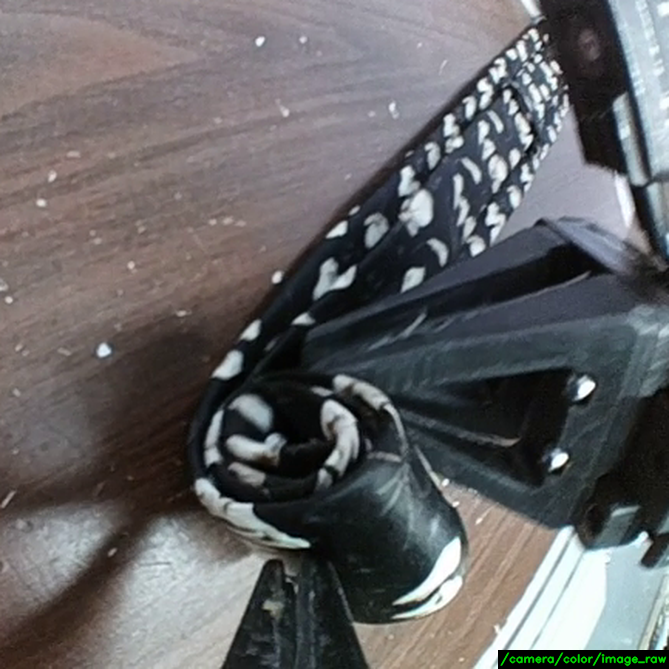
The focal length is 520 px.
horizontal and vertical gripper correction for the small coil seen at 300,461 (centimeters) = right: 0.1, then up: 2.2
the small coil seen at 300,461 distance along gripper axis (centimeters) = 1.1
